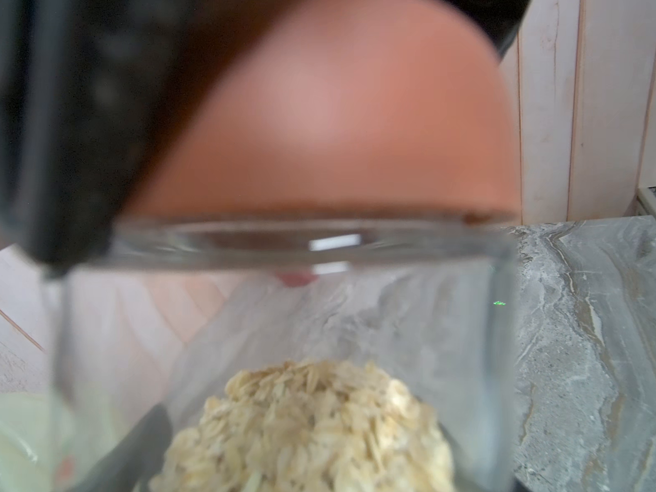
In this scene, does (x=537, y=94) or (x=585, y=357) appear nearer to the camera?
(x=585, y=357)

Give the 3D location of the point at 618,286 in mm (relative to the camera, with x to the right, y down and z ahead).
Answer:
(350, 46, 387)

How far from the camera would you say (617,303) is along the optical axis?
1.214 feet

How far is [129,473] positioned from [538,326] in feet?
1.434

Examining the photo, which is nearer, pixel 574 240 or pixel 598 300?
pixel 598 300

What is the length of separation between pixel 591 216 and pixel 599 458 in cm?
42.2

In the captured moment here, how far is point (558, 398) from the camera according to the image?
0.307m

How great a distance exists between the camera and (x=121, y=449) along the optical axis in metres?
0.064

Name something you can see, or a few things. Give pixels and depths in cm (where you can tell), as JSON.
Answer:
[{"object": "held jar", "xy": [291, 332]}, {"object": "oatmeal", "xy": [303, 427], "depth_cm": 5.3}]

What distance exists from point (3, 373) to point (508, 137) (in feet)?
2.801

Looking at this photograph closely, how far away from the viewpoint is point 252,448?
67 millimetres

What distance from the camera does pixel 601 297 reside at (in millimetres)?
381

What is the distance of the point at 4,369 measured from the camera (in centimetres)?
33.5

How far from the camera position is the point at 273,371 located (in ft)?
0.201

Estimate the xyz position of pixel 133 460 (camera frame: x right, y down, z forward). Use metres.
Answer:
(-0.047, 0.049, 0.062)

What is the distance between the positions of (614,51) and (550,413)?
0.465 meters

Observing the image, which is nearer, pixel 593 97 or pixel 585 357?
pixel 585 357

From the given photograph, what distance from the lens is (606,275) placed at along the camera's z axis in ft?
1.323
